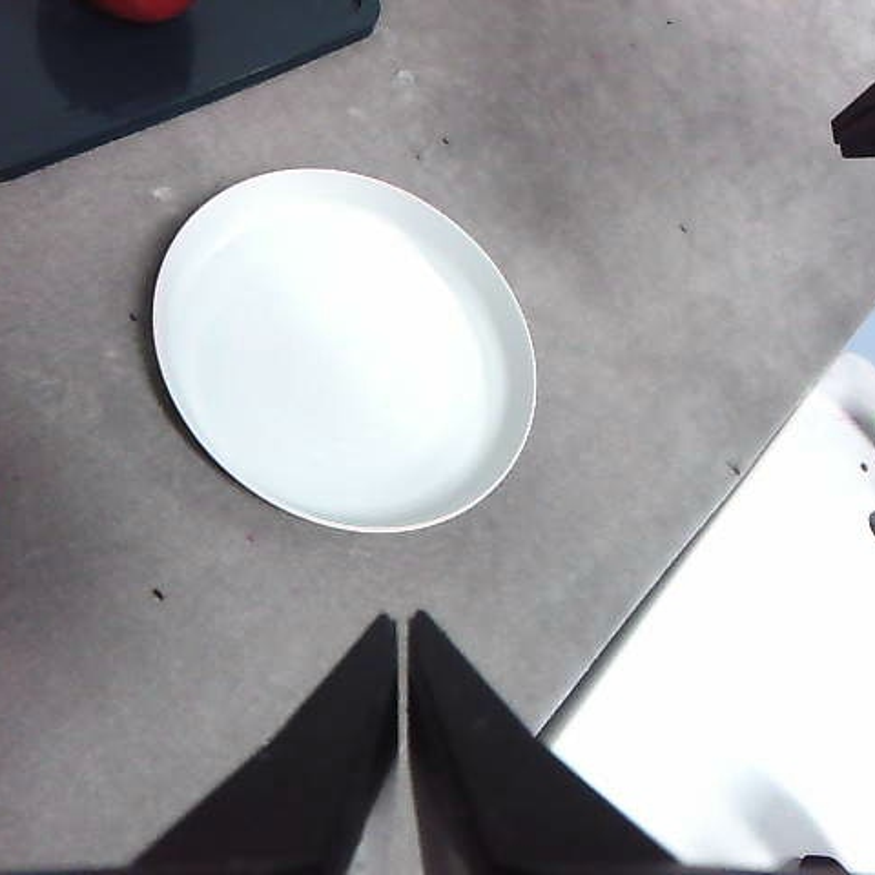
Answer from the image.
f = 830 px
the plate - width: 18.7 cm
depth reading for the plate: 39.9 cm
